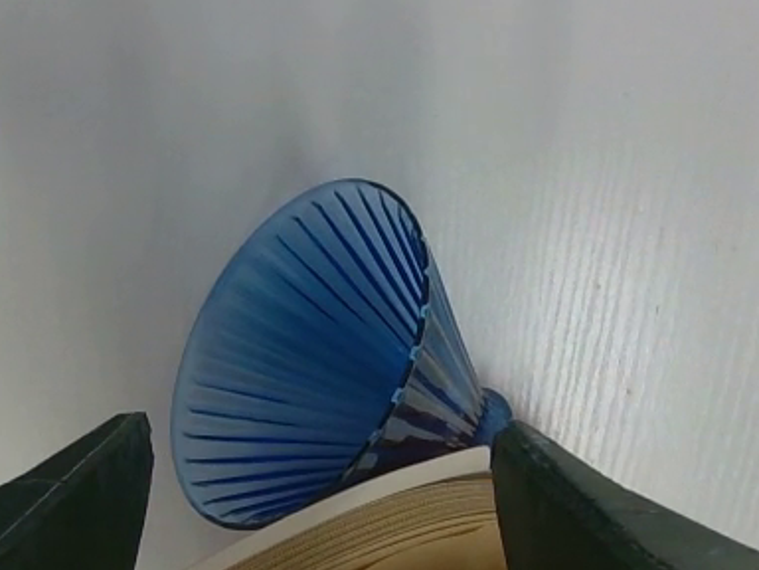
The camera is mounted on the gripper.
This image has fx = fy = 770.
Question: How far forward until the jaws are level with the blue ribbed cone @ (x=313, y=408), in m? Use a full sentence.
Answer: The forward distance from the fingertips along the approach axis to the blue ribbed cone @ (x=313, y=408) is 0.055 metres.

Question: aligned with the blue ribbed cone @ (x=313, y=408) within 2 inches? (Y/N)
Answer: N

